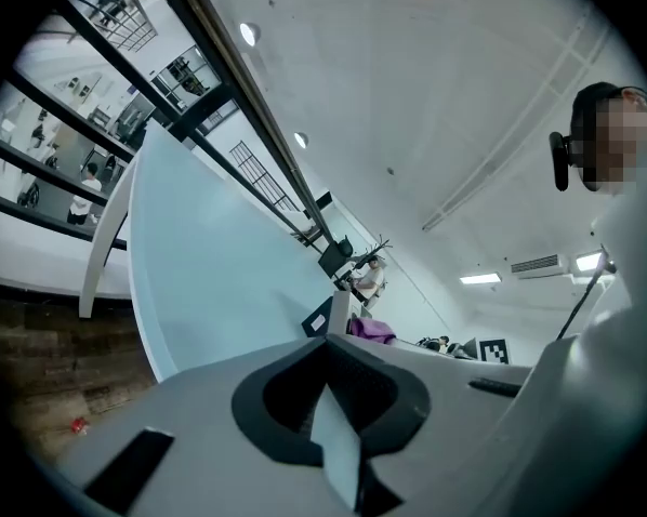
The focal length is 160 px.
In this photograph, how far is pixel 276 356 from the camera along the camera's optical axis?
0.260ft

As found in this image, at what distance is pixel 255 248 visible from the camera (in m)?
0.362

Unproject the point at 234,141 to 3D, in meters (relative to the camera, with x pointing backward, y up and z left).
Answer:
(-5.595, 5.011, 3.877)

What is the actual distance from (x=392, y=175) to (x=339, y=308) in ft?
13.997

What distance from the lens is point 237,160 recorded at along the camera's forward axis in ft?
19.233

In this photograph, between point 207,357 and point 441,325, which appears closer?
point 207,357

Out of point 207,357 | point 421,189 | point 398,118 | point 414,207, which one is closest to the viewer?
point 207,357

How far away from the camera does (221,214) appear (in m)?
0.308

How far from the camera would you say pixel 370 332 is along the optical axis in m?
0.236

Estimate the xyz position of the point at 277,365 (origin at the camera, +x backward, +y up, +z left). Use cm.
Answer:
(-7.0, -5.2, 2.2)

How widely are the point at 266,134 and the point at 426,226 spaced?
454.6 centimetres

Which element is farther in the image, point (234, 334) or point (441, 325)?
point (441, 325)

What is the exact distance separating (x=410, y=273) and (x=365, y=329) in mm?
4826

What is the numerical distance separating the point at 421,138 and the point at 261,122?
3.250m

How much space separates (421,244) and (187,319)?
520.5cm

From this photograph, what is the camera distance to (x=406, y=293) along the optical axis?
4.557 m

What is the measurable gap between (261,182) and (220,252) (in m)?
6.476

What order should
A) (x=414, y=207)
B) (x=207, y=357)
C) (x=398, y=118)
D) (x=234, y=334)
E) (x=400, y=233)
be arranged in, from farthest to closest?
(x=400, y=233), (x=414, y=207), (x=398, y=118), (x=234, y=334), (x=207, y=357)

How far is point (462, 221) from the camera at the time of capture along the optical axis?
2.848m

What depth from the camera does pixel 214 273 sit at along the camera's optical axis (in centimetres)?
18.2

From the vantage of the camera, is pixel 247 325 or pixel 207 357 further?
pixel 247 325

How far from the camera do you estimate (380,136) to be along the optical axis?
2.936 metres

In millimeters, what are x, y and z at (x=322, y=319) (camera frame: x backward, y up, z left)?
(-260, -101, 1)
